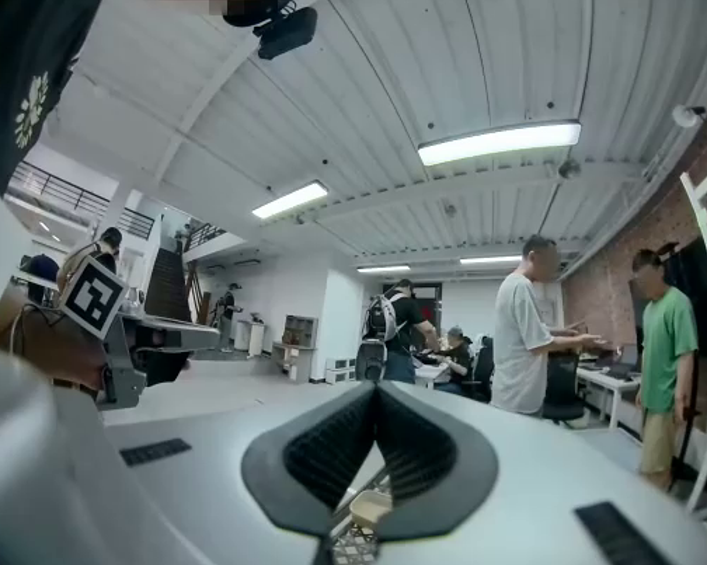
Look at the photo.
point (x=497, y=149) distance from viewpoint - 1.2m
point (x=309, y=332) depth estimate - 4.2m
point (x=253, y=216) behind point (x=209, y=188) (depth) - 0.8m
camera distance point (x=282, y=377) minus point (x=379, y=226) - 0.5m
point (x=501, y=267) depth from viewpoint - 4.0m
